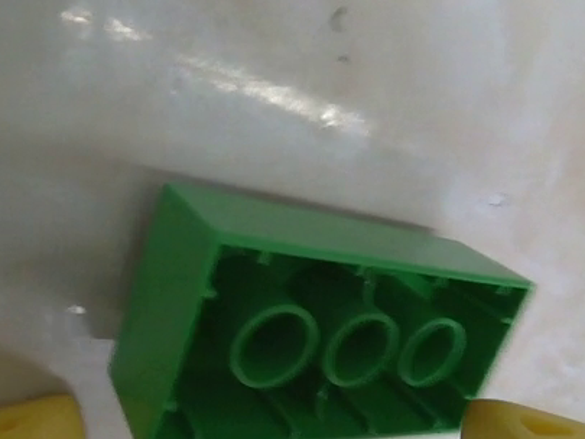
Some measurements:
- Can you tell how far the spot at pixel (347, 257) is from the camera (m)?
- 0.077 m
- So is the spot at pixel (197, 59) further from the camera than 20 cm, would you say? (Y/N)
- N
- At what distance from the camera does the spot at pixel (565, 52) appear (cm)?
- 11.6 cm
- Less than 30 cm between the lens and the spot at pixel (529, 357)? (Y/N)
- Y
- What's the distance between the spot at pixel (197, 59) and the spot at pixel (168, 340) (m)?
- 0.038 m
